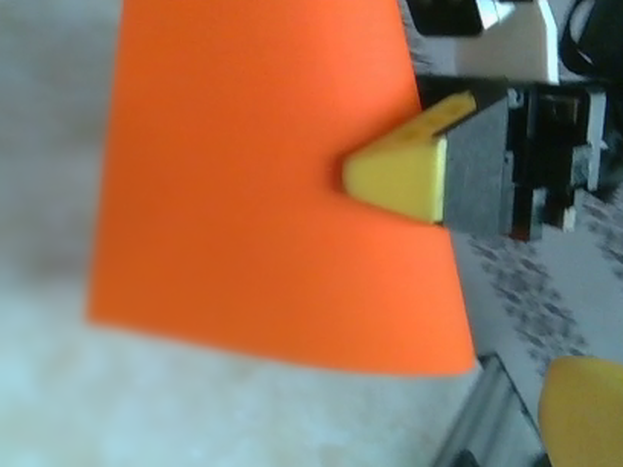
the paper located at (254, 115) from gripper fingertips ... 13.5 centimetres.
